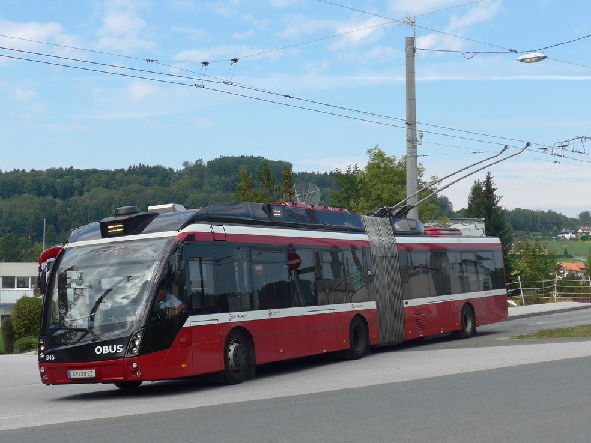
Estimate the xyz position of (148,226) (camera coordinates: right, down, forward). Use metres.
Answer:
(-2.46, 0.09, 13.32)

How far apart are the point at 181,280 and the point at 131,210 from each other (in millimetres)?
1838

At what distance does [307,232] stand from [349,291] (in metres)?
1.95

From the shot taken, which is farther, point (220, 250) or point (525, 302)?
point (525, 302)

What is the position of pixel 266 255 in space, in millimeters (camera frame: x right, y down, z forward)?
(-557, 648, 15266)

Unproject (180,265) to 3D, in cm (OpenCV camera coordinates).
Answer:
(-184, 70, 1276)

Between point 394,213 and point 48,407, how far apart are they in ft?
56.6

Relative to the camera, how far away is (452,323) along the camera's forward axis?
894 inches

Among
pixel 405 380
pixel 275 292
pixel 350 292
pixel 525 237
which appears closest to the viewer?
pixel 405 380

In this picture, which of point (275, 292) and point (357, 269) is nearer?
point (275, 292)

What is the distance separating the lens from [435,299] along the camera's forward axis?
2191 cm

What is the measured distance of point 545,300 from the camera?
4438 centimetres

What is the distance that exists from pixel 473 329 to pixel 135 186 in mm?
47724

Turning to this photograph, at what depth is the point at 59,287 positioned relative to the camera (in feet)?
43.2

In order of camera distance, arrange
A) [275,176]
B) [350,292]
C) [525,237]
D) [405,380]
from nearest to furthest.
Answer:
[405,380] → [350,292] → [275,176] → [525,237]

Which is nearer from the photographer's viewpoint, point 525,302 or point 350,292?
point 350,292

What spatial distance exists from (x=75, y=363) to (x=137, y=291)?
1491mm

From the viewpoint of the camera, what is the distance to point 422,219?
4636 centimetres

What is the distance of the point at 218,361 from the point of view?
1343cm

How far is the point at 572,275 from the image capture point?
3009 inches

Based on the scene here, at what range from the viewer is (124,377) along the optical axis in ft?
39.7

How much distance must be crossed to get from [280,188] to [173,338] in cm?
2812

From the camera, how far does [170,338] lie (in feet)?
40.9
